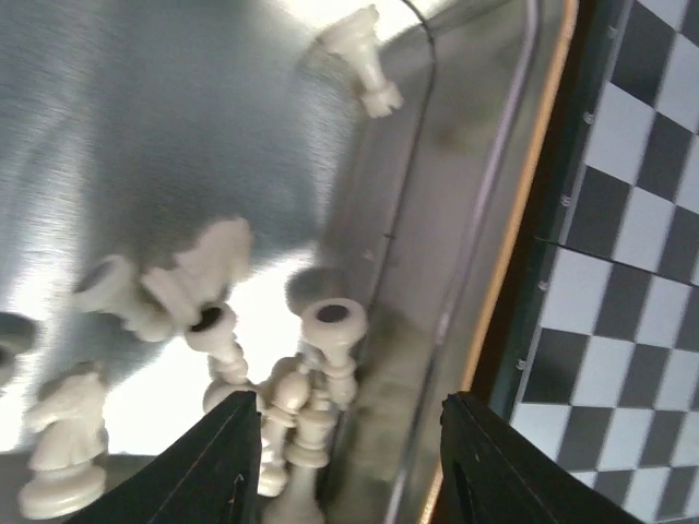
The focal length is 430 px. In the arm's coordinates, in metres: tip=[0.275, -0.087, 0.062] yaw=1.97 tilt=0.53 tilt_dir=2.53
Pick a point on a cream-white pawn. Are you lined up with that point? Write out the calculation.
Cream-white pawn: at (333, 322)
Going straight down, the gripper lands at: (287, 351)
Gap right in the image: about 0.009 m
Gap up in the image: about 0.013 m
Image right, in the arm's axes = (cos(yaw), sin(yaw)) = (cos(1.97), sin(1.97)) = (-0.389, 0.921)
Image up, in the arm's axes = (-sin(yaw), cos(yaw)) = (-0.921, -0.389)
Move = gap right * image right + gap up * image up = 0.009 * (-0.389, 0.921) + 0.013 * (-0.921, -0.389) = (-0.015, 0.003) m
Goal = tip + move = (0.275, -0.087) + (-0.015, 0.003) = (0.260, -0.084) m
Length of the move = sqrt((-0.015)^2 + 0.003^2) = 0.015 m
Lined up (within 0.02 m)? 0.015 < 0.02, so yes
